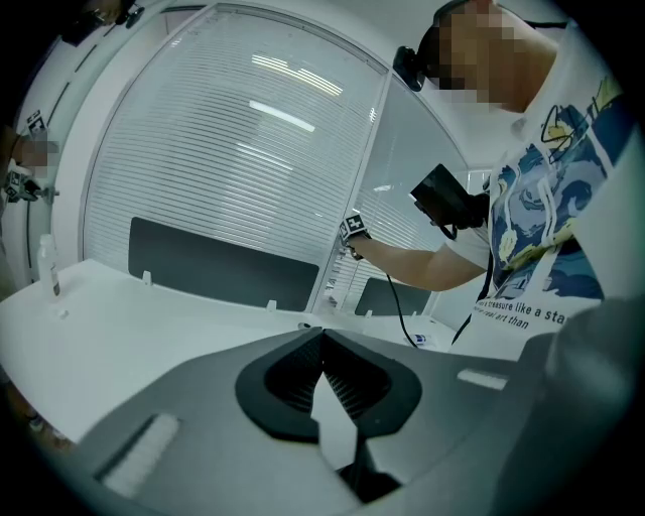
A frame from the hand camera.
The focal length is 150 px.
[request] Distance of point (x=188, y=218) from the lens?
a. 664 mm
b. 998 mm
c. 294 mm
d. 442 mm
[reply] d.
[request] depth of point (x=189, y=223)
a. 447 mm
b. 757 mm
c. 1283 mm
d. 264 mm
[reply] a.
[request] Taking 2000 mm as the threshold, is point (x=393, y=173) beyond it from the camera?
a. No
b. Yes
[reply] a.
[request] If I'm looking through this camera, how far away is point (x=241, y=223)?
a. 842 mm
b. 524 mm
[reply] b.
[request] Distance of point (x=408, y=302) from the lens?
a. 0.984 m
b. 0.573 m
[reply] a.
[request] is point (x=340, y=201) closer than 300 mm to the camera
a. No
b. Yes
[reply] a.
